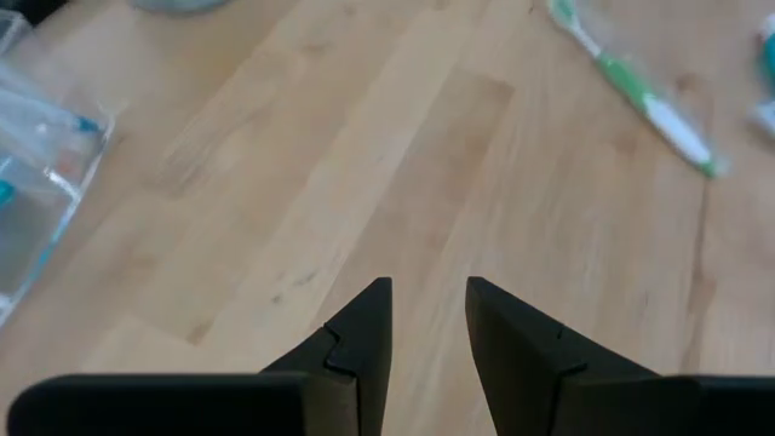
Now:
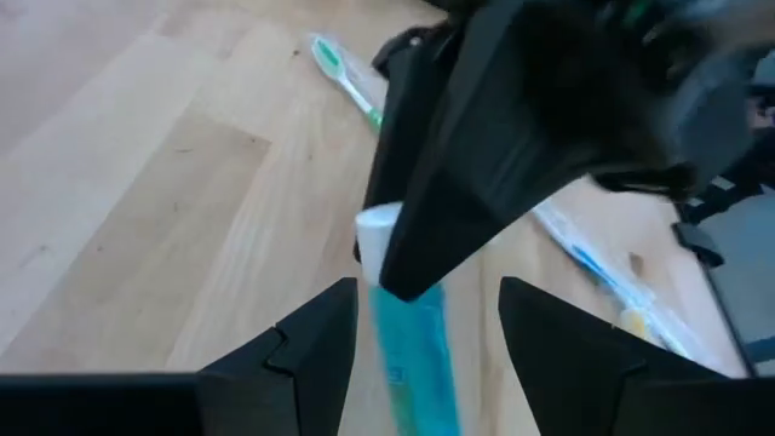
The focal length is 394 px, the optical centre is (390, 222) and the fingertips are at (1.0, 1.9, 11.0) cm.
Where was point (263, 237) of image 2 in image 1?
[508, 162]
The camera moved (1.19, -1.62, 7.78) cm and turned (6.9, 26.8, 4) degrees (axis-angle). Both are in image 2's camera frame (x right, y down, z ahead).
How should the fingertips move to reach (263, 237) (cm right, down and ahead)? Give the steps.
Same point in image 1: (508, 162)
Lens distortion: small
With the camera's turn undone = (508, 162) rotated by (-6.9, -26.8, -4) degrees = (317, 210)
Disparity in x = 317 − 263 = 54 px
Pixels from centre = 317 − 390 = -73 px
Depth = (focal length × move right − pixels from centre × move ahead) / disparity = (394 × 1.19 − (-73) × 7.78) / 54 = (468.86 − (-567.94)) / 54 = 1036.8 / 54 = 19.2 cm
Right of the camera = (x − centre x) × depth / focal length = (263 − 390) × 19.2 / 394 = -6.2 cm
Down from the camera = (y − centre y) × depth / focal length = (237 − 222) × 19.2 / 394 = 0.7 cm
From the fingertips = (right, down, depth) − fingertips = (-6.2, 0.7, 19.2) − (1.0, 1.9, 11.0) = (-7.2, -1.2, 8.2) cm
Between the fingers? no
